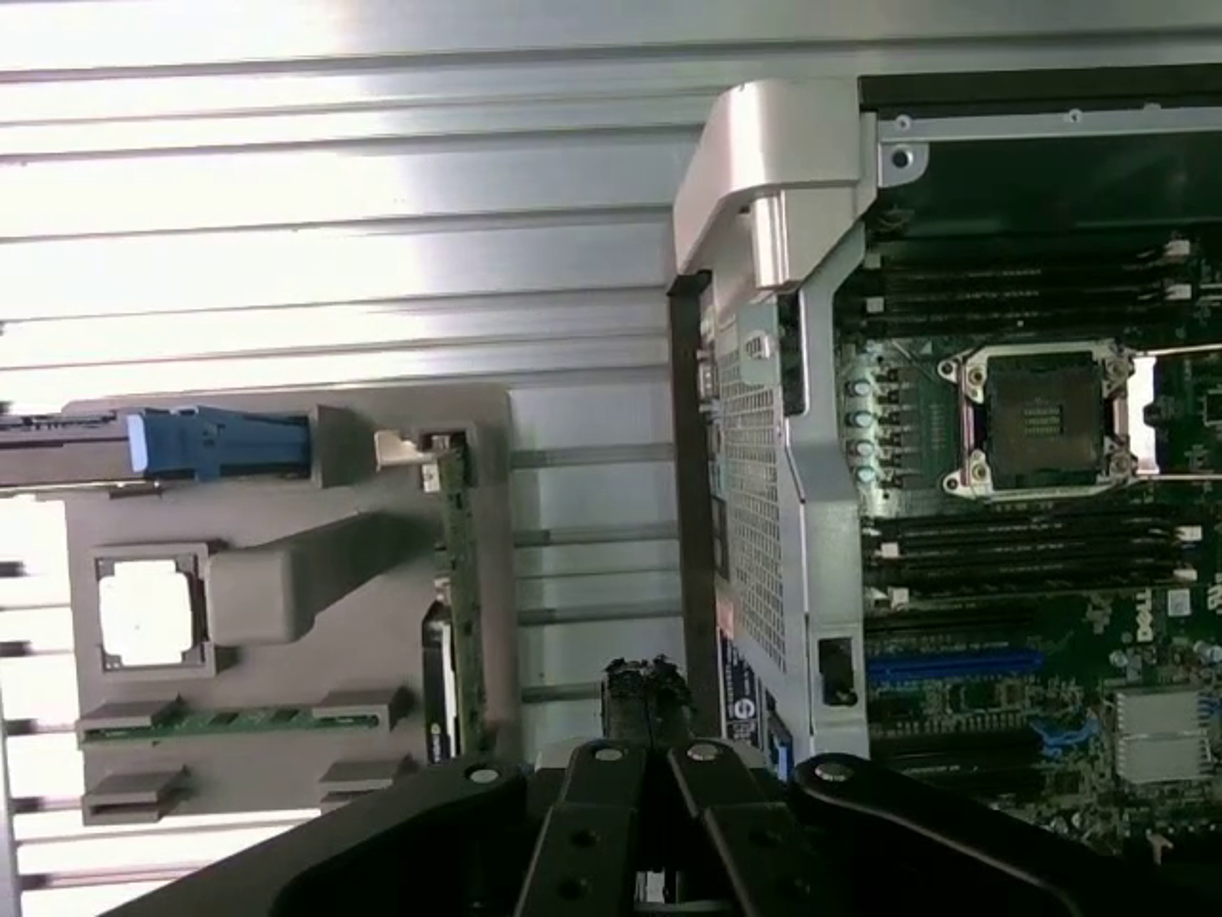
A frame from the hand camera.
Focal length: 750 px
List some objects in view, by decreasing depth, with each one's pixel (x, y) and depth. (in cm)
1. green computer motherboard: [1032, 428]; 36.3 cm
2. green expansion card: [459, 585]; 30.7 cm

